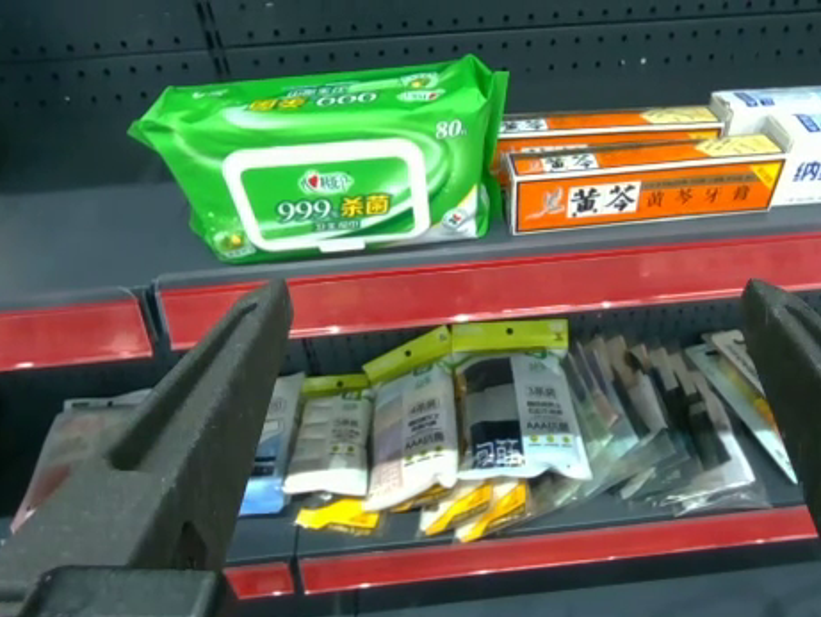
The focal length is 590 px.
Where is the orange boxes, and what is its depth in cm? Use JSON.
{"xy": [640, 179], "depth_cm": 41.5}
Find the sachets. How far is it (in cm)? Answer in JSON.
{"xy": [433, 428], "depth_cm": 78.7}
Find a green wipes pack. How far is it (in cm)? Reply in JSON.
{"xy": [328, 152], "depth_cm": 35.0}
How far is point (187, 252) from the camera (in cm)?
41.8
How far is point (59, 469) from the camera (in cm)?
71.4
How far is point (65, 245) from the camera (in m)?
0.431
